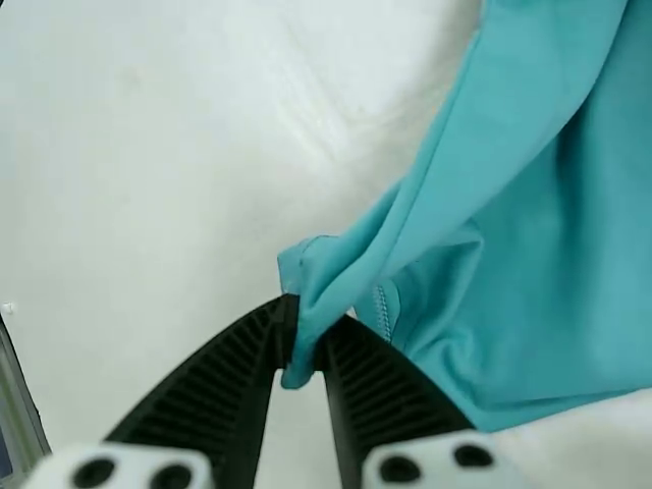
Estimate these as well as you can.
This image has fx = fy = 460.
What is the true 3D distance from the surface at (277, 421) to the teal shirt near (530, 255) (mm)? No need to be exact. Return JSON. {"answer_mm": 185}
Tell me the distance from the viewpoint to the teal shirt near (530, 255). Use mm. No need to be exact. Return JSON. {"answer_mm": 193}
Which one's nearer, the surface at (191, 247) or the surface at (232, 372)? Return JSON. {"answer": "surface at (232, 372)"}
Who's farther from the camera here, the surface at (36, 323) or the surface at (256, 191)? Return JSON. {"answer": "surface at (36, 323)"}
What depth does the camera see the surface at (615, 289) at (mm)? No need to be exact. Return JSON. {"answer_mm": 174}
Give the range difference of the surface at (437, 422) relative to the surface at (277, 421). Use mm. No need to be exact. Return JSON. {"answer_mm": -206}
